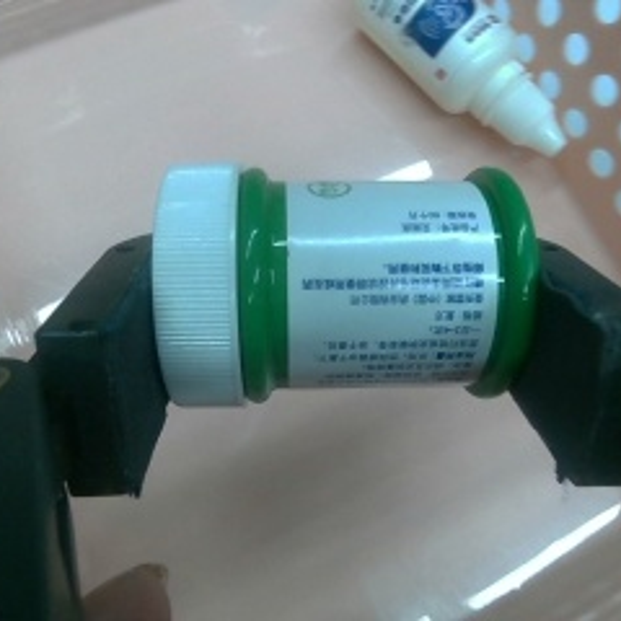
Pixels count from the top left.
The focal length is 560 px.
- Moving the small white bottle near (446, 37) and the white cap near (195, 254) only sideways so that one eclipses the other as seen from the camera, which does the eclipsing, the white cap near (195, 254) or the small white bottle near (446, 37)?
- The white cap
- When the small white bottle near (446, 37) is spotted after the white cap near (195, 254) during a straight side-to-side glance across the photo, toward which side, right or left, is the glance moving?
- Right
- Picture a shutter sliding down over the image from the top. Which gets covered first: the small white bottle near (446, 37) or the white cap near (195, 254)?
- The small white bottle
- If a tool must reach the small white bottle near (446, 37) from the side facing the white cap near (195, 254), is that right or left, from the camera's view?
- Left
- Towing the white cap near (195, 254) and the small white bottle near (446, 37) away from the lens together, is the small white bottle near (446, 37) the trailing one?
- No
